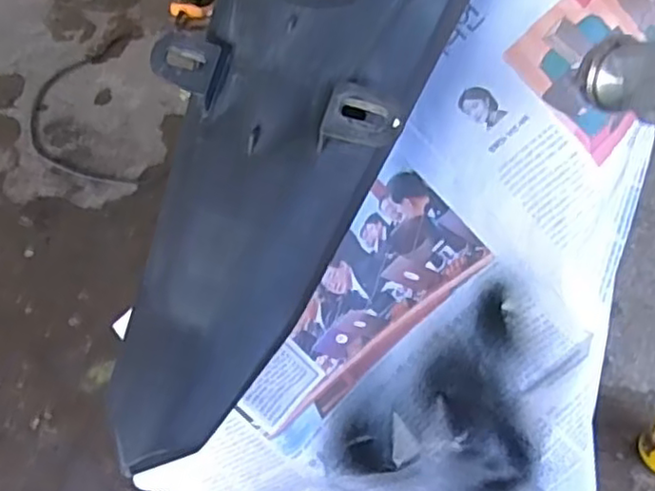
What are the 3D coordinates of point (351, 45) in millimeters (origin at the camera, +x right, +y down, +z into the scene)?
(14, -118, 386)

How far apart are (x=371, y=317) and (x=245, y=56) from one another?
9.28 inches

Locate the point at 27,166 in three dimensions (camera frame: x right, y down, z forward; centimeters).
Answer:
(-60.1, -15.8, 129.2)

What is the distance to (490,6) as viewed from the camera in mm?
483

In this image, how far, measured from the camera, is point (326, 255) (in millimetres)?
406

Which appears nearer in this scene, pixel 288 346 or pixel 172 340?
pixel 172 340

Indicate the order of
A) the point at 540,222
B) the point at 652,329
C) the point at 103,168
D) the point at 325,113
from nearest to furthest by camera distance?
the point at 325,113
the point at 540,222
the point at 652,329
the point at 103,168

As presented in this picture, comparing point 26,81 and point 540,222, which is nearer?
point 540,222

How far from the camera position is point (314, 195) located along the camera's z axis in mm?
396

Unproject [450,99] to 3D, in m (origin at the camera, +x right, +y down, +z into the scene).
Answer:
(0.093, -0.112, 0.509)

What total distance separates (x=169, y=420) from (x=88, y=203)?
0.94 meters

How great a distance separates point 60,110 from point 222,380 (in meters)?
1.24

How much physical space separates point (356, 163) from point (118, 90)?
128.7 cm

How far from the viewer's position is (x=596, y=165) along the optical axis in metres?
0.49

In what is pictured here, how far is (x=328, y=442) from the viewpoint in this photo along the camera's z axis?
53.0 cm

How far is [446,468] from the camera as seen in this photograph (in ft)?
1.83

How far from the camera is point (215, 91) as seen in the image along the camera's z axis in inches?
15.93

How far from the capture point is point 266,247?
1.299 feet

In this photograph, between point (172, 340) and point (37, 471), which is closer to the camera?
point (172, 340)

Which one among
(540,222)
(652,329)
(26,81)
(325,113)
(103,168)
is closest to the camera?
(325,113)

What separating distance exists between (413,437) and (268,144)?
11.07 inches

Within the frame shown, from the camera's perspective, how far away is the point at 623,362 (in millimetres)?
1089

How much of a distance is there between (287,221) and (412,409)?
0.23m
